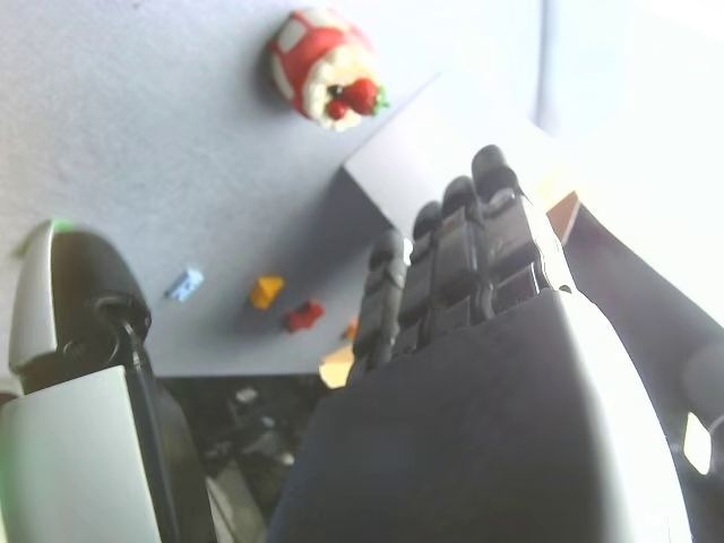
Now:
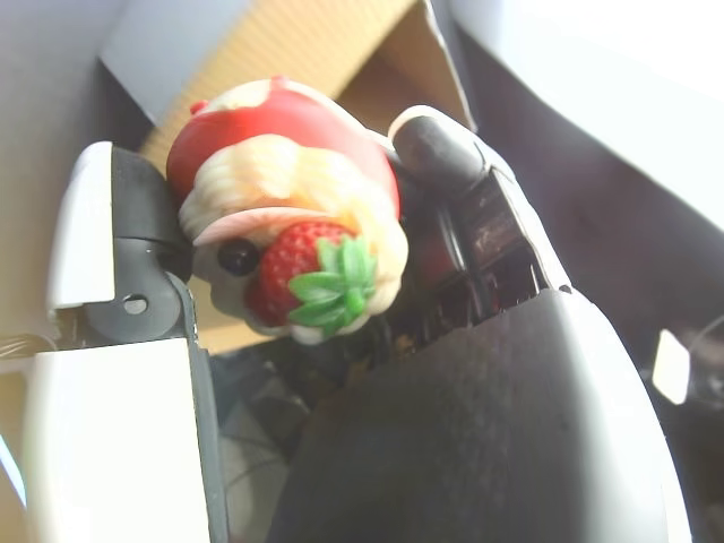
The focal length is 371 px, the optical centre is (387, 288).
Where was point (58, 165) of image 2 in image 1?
[284, 228]
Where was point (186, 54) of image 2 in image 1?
[420, 182]
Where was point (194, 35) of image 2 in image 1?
[427, 172]
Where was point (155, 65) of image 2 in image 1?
[394, 183]
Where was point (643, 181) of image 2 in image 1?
[672, 294]
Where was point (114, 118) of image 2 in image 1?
[328, 203]
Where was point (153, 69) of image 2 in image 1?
[392, 186]
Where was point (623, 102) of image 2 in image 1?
[663, 236]
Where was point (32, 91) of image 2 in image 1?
[300, 182]
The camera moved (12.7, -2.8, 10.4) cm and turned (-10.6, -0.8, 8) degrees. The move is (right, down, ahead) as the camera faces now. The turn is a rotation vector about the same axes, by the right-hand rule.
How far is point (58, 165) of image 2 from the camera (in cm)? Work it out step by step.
Match in image 1: (284, 228)
Lens distortion: small
With the camera's turn undone = (284, 228) rotated by (10.6, 0.8, -8) degrees = (273, 171)
Parallax in x = 273 - 58 = 215 px
Pixels from centre = 273 - 387 = -114 px
Depth = (focal length * move right - pixels from centre * move ahead) / parallax = (371 * 12.7 - (-114) * 10.4) / 215 = (4711.7 - (-1185.6)) / 215 = 5897.3 / 215 = 27.4 cm
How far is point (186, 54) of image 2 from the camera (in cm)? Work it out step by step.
Match in image 1: (420, 182)
Lens distortion: small
With the camera's turn undone = (420, 182) rotated by (10.6, 0.8, -8) degrees = (407, 98)
Parallax in x = 407 - 186 = 221 px
Pixels from centre = 407 - 387 = 20 px
Depth = (focal length * move right - pixels from centre * move ahead) / parallax = (371 * 12.7 - 20 * 10.4) / 221 = (4711.7 - 208) / 221 = 4503.7 / 221 = 20.4 cm
